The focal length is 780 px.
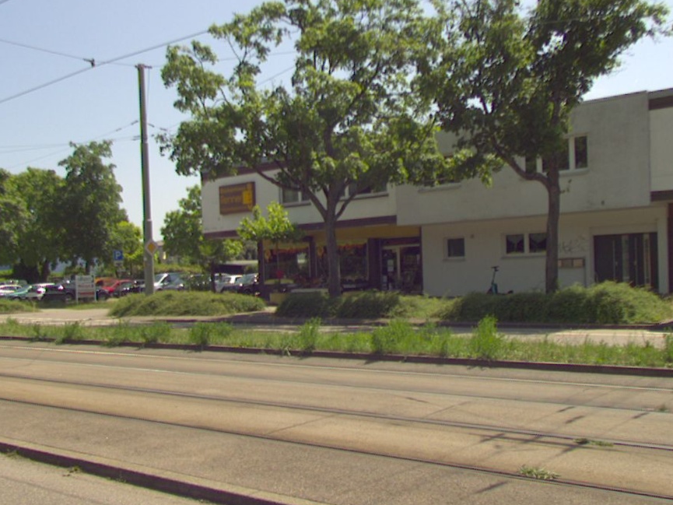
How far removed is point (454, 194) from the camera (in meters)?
31.4

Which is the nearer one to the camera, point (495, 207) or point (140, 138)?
point (495, 207)

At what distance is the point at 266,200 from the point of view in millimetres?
37623

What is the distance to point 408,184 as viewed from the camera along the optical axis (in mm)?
28388

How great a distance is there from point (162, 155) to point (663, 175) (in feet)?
56.0

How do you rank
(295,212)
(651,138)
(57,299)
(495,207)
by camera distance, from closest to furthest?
(651,138) → (495,207) → (295,212) → (57,299)

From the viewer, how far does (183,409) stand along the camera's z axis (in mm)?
8716

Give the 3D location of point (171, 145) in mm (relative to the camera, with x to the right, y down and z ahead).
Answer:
(-5859, -3676, 27333)

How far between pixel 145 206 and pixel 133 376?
2181 centimetres

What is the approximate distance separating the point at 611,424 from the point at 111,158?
43.6 m

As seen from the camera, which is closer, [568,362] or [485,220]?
[568,362]

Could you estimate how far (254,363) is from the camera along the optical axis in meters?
13.4

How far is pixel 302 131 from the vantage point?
26347 mm

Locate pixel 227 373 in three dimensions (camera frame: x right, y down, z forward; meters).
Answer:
(-1.72, 1.85, 12.05)

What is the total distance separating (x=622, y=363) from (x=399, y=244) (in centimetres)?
2546

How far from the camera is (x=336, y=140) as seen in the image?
28079 mm

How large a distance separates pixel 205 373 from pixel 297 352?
2.09m

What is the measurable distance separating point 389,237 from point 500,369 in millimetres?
24587

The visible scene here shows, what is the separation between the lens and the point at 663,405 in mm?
8222

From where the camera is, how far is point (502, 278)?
32335 millimetres

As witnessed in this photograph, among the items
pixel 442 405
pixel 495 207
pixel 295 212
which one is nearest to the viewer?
pixel 442 405

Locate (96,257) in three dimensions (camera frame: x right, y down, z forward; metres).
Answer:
(-14.65, 0.26, 46.45)

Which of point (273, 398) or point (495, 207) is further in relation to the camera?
point (495, 207)
